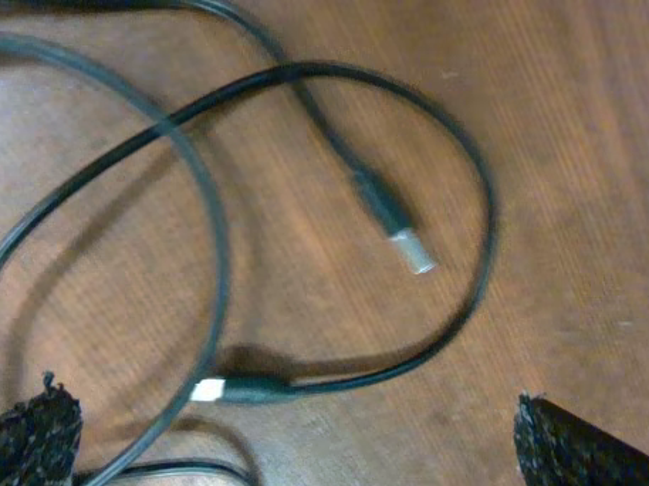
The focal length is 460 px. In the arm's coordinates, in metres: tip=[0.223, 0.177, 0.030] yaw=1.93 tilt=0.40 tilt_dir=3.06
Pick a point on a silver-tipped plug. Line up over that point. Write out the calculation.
Silver-tipped plug: at (406, 240)
Where the gripper would land: (279, 357)
Offset right in the picture ≈ 0.039 m
Offset up in the picture ≈ 0.035 m
Picture right, in the arm's axes = (cos(yaw), sin(yaw)) = (cos(1.93), sin(1.93)) = (-0.352, 0.936)
Picture up, in the arm's axes = (-sin(yaw), cos(yaw)) = (-0.936, -0.352)
Move = offset right · picture right + offset up · picture up = 0.039 · (-0.352, 0.936) + 0.035 · (-0.936, -0.352) = (-0.046, 0.024) m
New position = tip + move = (0.223, 0.177) + (-0.046, 0.024) = (0.177, 0.201) m
Distance to move = √((-0.046)² + 0.024²) = 0.052 m
Lined up already (within 0.02 m)? 0.052 ≥ 0.02, so no
